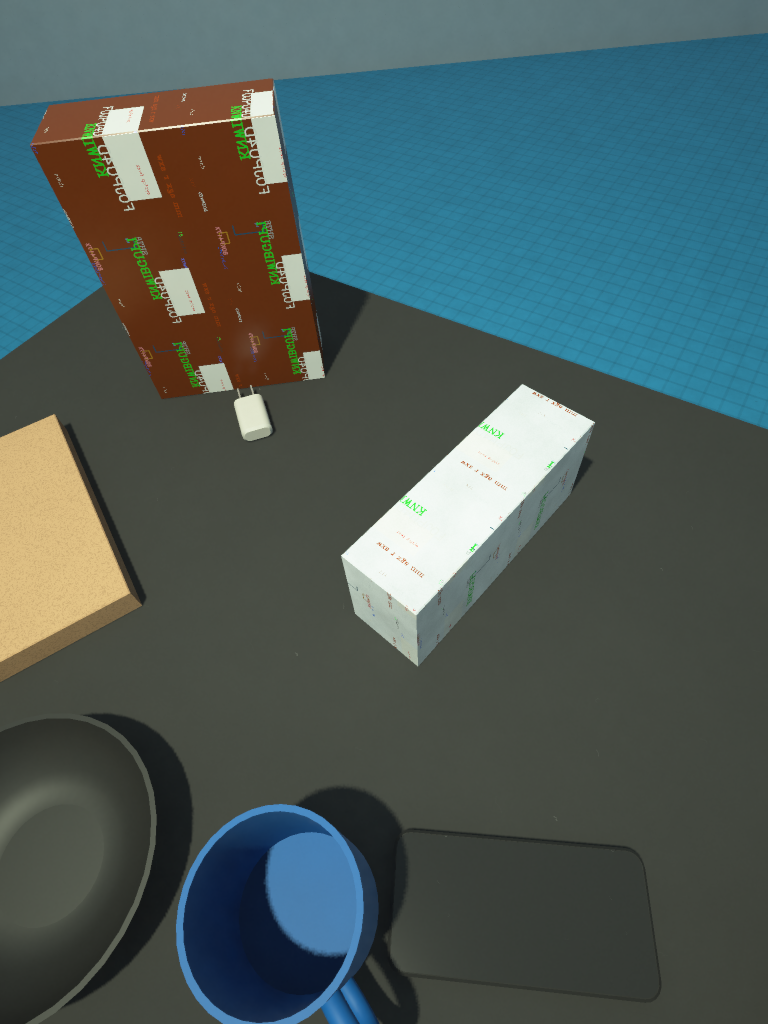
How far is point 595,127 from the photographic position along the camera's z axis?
216.5 cm

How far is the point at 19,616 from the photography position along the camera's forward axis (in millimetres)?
420

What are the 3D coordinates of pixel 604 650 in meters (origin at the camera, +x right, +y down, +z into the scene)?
(0.152, 0.096, 0.403)

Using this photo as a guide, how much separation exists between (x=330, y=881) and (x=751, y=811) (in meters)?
0.250

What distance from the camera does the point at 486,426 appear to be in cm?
41.0

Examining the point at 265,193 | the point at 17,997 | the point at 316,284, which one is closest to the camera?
the point at 17,997

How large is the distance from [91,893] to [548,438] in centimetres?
39.6

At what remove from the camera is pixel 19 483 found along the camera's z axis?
49.1 centimetres

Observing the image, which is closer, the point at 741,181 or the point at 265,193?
the point at 265,193

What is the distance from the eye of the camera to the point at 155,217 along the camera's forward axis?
1.403 feet

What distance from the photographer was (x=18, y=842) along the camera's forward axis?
0.355m

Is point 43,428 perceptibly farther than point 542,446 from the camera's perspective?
Yes

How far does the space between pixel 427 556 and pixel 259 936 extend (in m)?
0.230

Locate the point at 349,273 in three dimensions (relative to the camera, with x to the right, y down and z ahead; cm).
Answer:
(-10.3, -71.3, 174.5)

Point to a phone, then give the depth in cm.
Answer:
(522, 915), 31.6 cm

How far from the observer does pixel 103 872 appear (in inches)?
13.49

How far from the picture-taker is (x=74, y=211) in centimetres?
41.7

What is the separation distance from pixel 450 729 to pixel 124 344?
51.2cm
